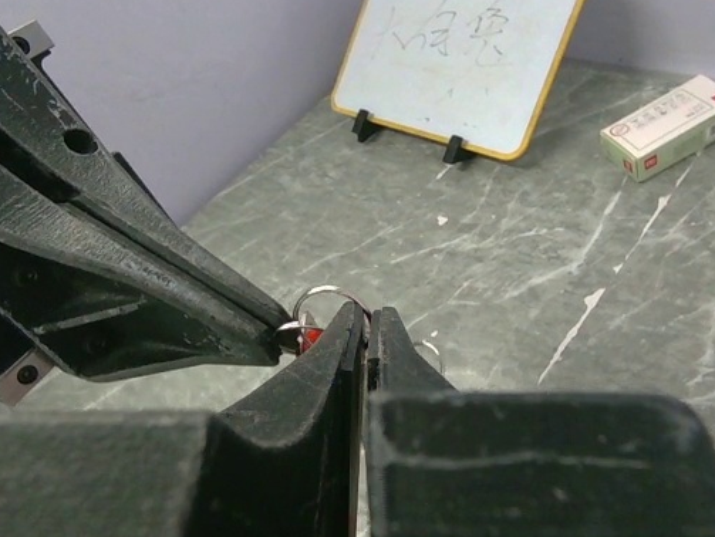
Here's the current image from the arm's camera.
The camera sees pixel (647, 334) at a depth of 0.41 m.
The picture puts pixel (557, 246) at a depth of 0.49 m.
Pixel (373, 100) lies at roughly 0.69 m from the camera.
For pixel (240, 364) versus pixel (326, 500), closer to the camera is pixel (326, 500).
